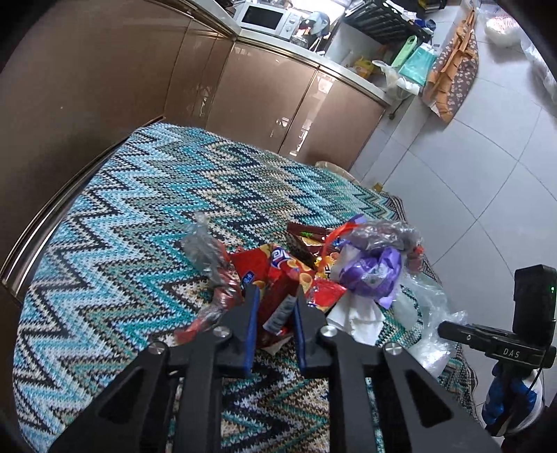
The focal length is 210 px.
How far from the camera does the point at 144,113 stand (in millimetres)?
372

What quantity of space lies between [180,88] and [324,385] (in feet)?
2.476

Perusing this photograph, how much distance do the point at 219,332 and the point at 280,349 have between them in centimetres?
9.8

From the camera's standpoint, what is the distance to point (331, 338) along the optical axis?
2.87 inches

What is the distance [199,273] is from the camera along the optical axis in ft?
0.567

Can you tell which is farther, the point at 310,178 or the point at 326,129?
the point at 326,129

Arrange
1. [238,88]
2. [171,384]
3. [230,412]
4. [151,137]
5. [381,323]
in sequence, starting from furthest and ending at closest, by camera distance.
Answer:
[238,88]
[151,137]
[381,323]
[230,412]
[171,384]

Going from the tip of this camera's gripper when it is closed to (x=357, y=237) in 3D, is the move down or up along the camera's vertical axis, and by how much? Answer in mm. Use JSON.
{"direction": "up", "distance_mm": 33}

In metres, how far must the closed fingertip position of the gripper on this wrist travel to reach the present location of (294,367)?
0.074

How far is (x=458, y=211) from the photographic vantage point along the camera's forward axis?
603mm

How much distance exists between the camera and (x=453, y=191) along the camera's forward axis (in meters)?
0.636

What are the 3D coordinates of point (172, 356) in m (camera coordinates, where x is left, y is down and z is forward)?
(0.039, 0.046, 0.065)

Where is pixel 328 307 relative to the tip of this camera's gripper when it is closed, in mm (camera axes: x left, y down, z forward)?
(-37, 16, 9)

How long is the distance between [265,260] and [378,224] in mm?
92

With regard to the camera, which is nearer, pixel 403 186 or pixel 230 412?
pixel 230 412

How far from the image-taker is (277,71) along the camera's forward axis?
85.3cm

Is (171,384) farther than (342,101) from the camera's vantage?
No

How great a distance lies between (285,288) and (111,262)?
0.483ft

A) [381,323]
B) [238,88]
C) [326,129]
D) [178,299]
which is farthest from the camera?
[326,129]

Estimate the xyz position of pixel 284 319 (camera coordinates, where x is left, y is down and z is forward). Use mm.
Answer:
(-4, 43, 104)

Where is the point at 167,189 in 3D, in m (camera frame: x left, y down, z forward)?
(0.126, -0.053, 0.225)

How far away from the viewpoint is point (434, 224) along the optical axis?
717mm

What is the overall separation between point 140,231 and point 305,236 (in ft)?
0.557

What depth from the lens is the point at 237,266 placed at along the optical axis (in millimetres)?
150

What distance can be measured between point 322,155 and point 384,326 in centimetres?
114.8

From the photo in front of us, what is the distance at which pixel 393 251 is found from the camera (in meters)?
0.153

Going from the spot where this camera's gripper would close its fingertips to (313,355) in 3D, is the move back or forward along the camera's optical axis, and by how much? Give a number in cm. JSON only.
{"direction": "back", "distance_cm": 6.1}
